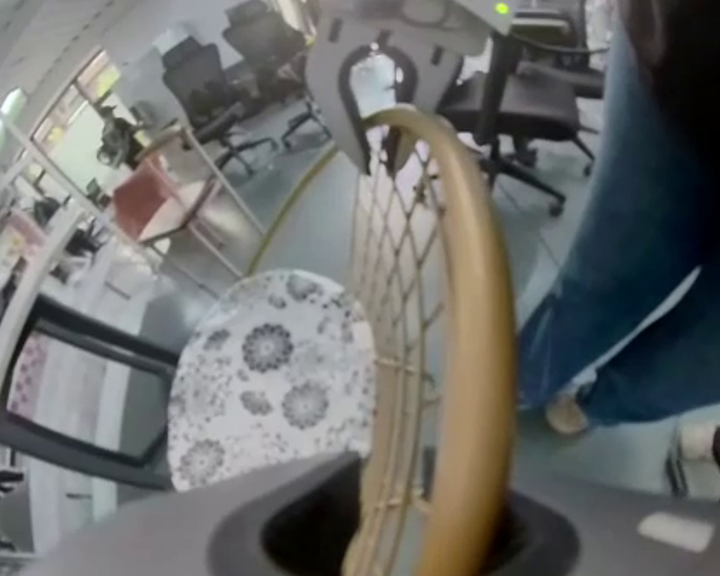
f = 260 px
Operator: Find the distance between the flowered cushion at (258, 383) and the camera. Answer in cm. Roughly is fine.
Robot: Somewhere near 36 centimetres.
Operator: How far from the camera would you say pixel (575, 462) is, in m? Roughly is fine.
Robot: Roughly 0.50 metres.
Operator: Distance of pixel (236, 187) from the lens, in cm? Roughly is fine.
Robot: Estimated at 190 centimetres.
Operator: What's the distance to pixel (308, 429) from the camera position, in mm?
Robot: It's roughly 284 millimetres from the lens.
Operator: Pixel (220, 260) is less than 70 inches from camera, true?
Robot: yes
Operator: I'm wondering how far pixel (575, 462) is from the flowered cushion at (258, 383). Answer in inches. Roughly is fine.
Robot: Straight line: 34 inches.
